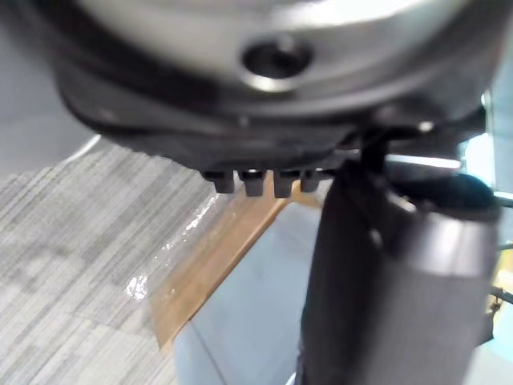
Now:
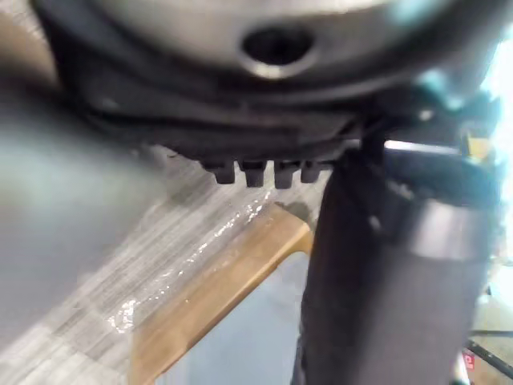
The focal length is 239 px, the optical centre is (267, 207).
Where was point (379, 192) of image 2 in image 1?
on the gripper
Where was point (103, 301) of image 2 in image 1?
[117, 274]
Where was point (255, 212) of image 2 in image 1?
hidden
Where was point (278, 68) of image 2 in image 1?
moved
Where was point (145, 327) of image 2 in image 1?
[161, 291]
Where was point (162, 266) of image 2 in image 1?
[166, 235]
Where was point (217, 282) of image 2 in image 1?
[223, 241]
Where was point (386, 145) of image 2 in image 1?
moved
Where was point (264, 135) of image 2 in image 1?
on the gripper
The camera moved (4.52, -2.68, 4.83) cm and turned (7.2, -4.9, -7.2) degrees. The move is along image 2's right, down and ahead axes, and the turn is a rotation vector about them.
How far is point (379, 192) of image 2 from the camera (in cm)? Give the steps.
In image 1: it moves with the camera, so can't triangulate
Estimated depth ≈ 4.5 cm
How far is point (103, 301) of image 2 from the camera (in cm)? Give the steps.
In image 1: (117, 274)
Lens distortion: small
With the camera's turn undone = (117, 274) rotated by (-7.2, 4.9, 7.2) degrees = (130, 285)
Shift in x = 130 − 103 = 27 px
Pixels from centre = 130 − 267 = -137 px
Depth = (focal length × move right − pixels from centre × move ahead) ÷ shift = (239 × 4.52 − (-137) × 4.83) ÷ 27 = (1080.28 − (-661.71)) ÷ 27 = 1741.99 ÷ 27 = 64.5 cm
